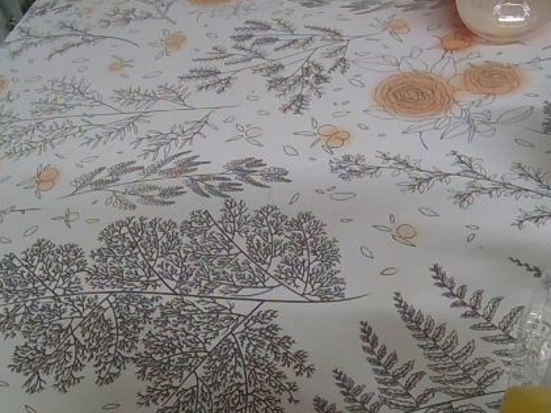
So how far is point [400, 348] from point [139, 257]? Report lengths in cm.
The distance is about 11.0 centimetres.
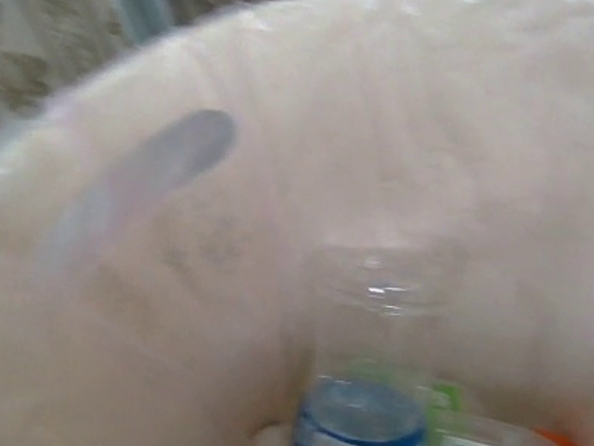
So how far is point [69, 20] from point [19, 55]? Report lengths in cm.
The distance is about 6.1 centimetres.
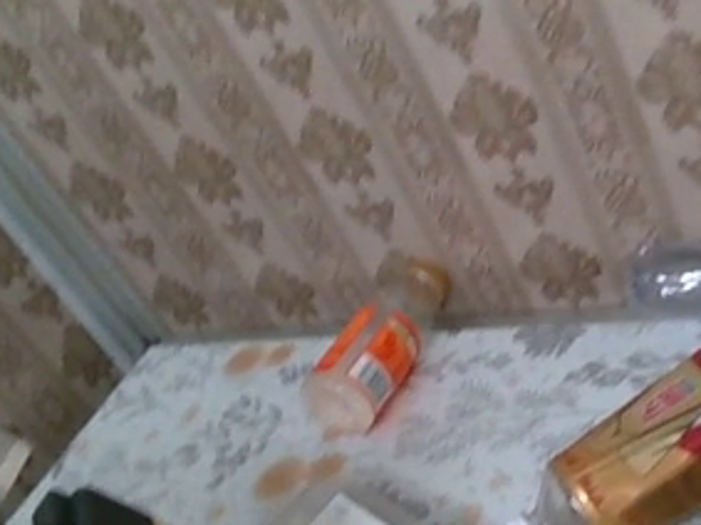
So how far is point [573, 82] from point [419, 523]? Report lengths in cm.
The distance is about 30.2 centimetres.
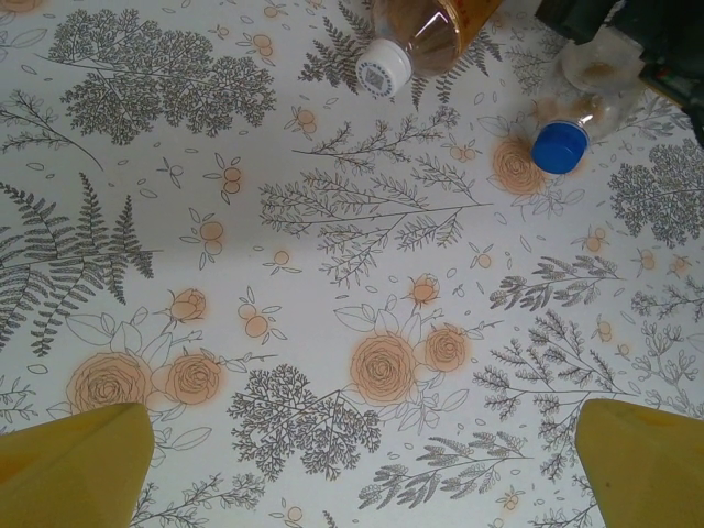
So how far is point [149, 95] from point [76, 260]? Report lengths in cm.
The distance is about 10.7 centimetres.
